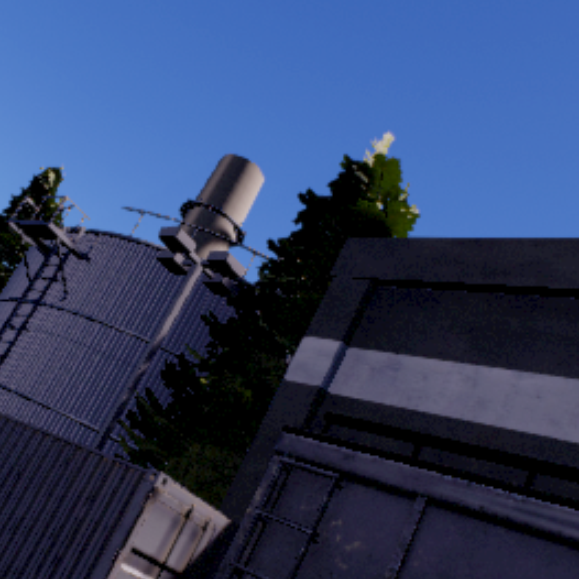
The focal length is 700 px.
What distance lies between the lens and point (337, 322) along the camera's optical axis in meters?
14.2

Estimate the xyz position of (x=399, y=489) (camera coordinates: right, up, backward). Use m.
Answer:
(0.85, -1.65, -5.74)

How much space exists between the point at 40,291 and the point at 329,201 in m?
9.80

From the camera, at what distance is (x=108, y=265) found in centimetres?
2257

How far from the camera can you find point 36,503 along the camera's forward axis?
8.60 meters

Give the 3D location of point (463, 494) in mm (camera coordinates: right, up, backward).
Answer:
(1272, -1579, -5454)

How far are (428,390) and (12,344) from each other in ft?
47.4

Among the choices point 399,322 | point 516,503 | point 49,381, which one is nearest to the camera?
point 516,503

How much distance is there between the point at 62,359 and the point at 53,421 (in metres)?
2.04

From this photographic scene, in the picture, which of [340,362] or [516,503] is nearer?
[516,503]

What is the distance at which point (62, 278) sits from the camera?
22.3 m

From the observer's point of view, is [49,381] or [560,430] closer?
[560,430]

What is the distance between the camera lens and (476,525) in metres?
5.33

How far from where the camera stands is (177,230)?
15.9 metres

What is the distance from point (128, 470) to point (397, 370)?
6.26 meters

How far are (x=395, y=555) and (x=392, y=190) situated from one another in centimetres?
1583

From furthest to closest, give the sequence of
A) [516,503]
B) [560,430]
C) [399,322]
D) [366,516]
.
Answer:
[399,322], [560,430], [366,516], [516,503]

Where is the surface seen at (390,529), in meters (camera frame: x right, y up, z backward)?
(0.77, -1.94, -5.62)

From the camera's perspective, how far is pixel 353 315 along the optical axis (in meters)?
14.1

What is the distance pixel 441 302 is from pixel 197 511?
6.92m

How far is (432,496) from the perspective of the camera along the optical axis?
5.56 meters

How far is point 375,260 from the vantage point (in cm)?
1461
